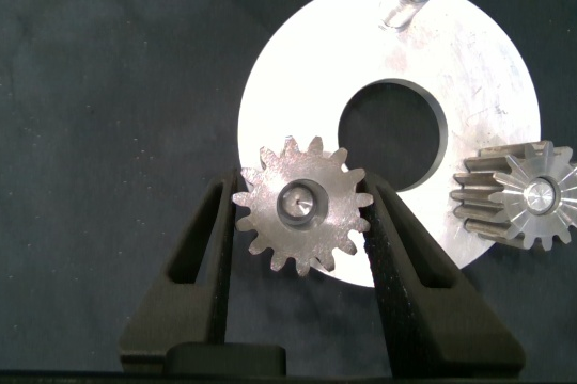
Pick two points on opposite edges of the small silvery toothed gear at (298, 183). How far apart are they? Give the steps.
True size ≈ 3.8 cm
Edge pixels: (290, 136), (313, 258)
Size in pixels = √((313 - 290)² + (258 - 136)²) = 124 px
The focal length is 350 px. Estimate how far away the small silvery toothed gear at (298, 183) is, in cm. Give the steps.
Depth = focal length × true size / size in pixels = 350 × 3.8 / 124 = 10.7 cm
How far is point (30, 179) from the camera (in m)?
0.157
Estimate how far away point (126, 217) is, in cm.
16.0
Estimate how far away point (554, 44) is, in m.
0.168
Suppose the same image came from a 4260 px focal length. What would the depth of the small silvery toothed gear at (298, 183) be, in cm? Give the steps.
Depth = focal length × true size / size in pixels = 4260 × 3.8 / 124 = 130.5 cm
